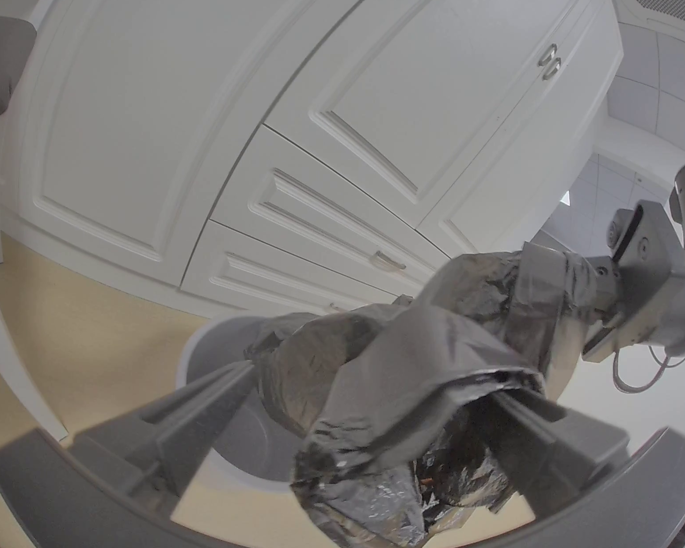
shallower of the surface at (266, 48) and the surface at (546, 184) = the surface at (266, 48)
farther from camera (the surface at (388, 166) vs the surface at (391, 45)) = the surface at (388, 166)
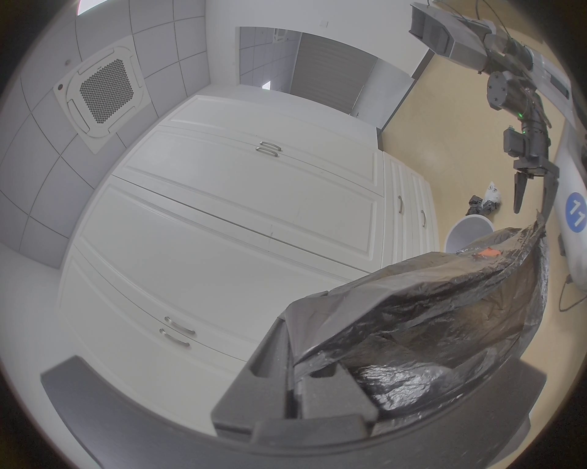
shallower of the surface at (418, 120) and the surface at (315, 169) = the surface at (315, 169)
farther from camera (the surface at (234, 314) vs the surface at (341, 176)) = the surface at (341, 176)
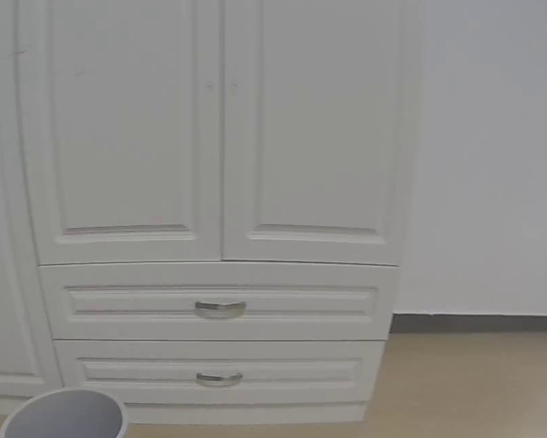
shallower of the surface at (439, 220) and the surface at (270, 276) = the surface at (270, 276)
